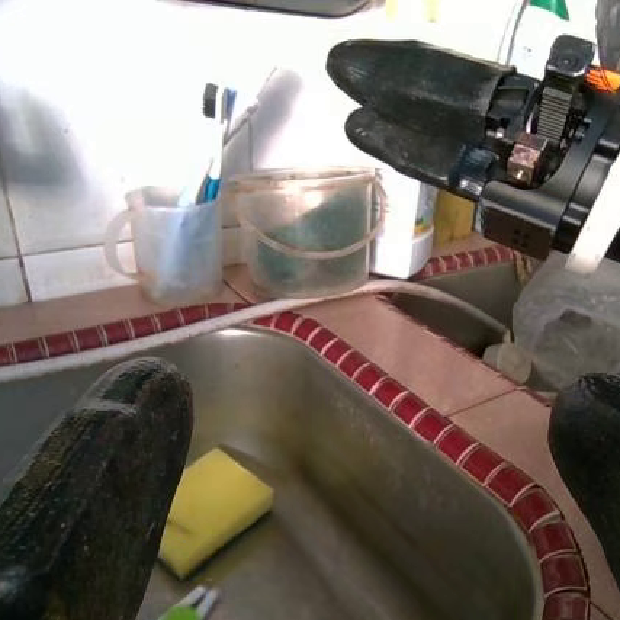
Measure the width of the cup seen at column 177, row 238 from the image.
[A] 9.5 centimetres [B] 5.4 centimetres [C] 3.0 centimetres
A
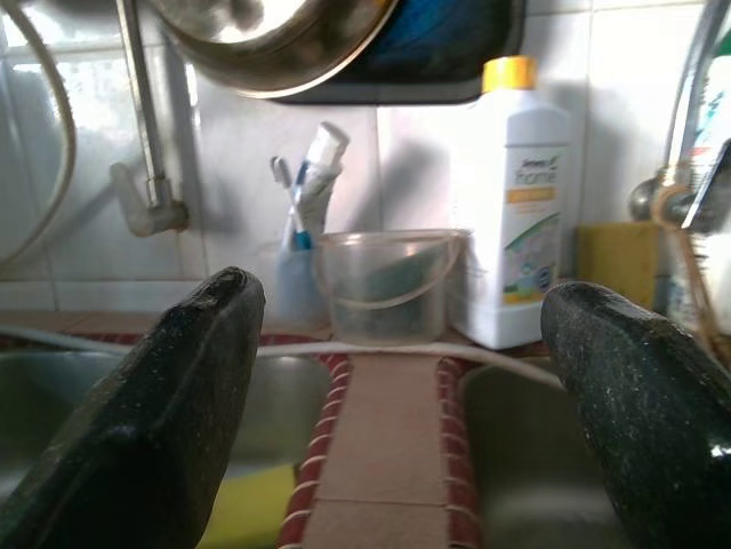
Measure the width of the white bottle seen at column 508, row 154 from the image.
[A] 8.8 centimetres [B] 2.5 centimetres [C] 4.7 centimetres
A
